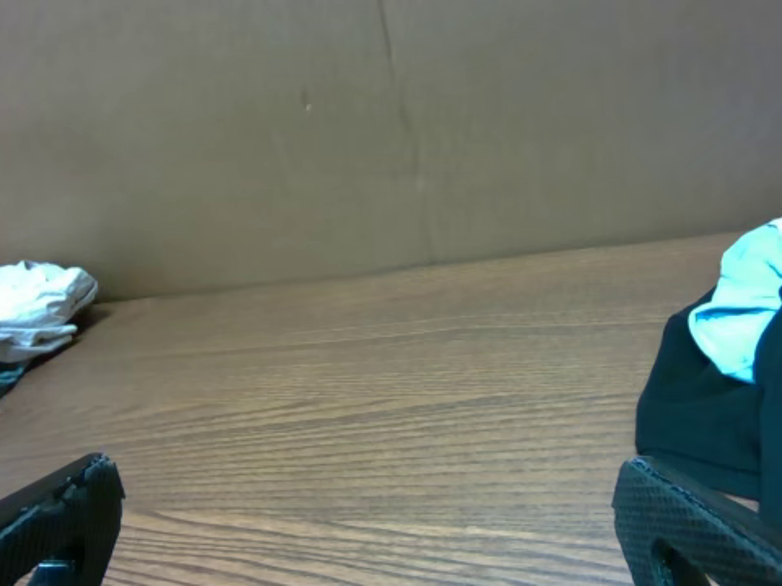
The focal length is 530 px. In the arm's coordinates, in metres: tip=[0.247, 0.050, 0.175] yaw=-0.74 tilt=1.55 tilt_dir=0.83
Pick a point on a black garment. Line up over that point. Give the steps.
Black garment: pixel (699, 406)
Going straight down, the gripper lands: below the image
Offset right in the image ~ 0.167 m
Offset up in the image ~ 0.186 m
Image right, in the arm's axes = (cos(yaw), sin(yaw)) = (cos(-0.74), sin(-0.74)) = (0.738, -0.674)
Image up, in the arm's axes = (-sin(yaw), cos(yaw)) = (0.674, 0.738)
Move = offset right * image right + offset up * image up = 0.167 * (0.738, -0.674) + 0.186 * (0.674, 0.738) = (0.249, 0.025) m
Target = tip + move = (0.247, 0.050) + (0.249, 0.025) = (0.496, 0.075) m
Distance to move = sqrt(0.249**2 + 0.025**2) = 0.250 m
Lined up before the move (within 0.02 m)? 0.250 >= 0.02, so no
